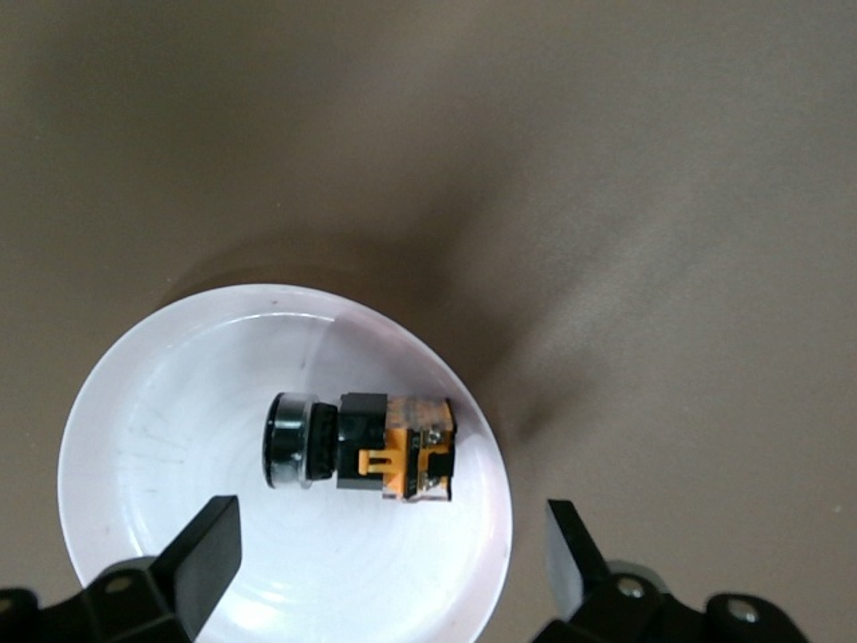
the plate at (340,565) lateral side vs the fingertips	Left.
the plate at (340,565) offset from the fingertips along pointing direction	5.3 centimeters.
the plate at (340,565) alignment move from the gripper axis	2.8 centimeters left, 5.1 centimeters down.
